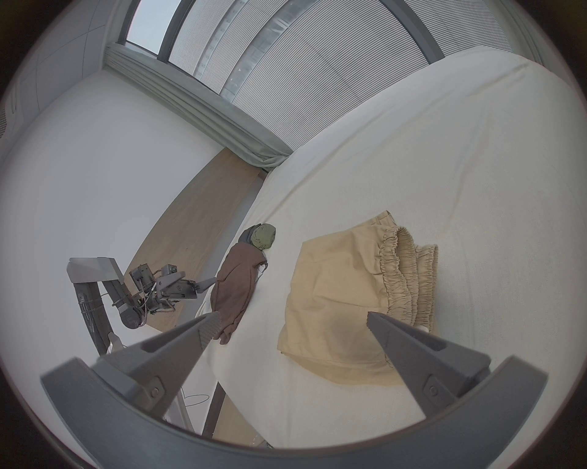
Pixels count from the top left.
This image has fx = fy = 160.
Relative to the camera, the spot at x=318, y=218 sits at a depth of 16.8 in.
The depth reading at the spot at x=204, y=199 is 40.3 in.
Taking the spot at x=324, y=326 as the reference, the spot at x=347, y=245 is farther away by 2.4 in.
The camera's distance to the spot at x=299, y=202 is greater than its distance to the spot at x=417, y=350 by 20.7 in.
